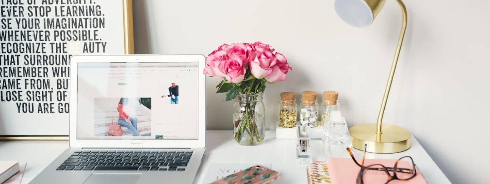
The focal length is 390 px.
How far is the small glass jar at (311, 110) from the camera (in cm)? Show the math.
Edges: (310, 90), (311, 127)
Actual size ~ 10.3 cm
Size in the image = sqrt((311 - 310)**2 + (127 - 90)**2) = 37 px
Depth = focal length * actual size / size in the image = 390 * 10.3 / 37 = 108.6 cm
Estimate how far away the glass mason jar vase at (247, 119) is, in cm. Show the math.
Edges: (248, 93), (249, 146)
Actual size ~ 13.9 cm
Size in the image = sqrt((249 - 248)**2 + (146 - 93)**2) = 53 px
Depth = focal length * actual size / size in the image = 390 * 13.9 / 53 = 102.3 cm
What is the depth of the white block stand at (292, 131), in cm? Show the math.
Edges: (275, 132), (322, 132)
Actual size ~ 13.0 cm
Size in the image = 322 - 275 = 47 px
Depth = focal length * actual size / size in the image = 390 * 13.0 / 47 = 107.9 cm
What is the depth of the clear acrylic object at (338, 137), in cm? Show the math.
Edges: (337, 110), (336, 157)
Actual size ~ 11.6 cm
Size in the image = sqrt((337 - 336)**2 + (157 - 110)**2) = 47 px
Depth = focal length * actual size / size in the image = 390 * 11.6 / 47 = 96.3 cm
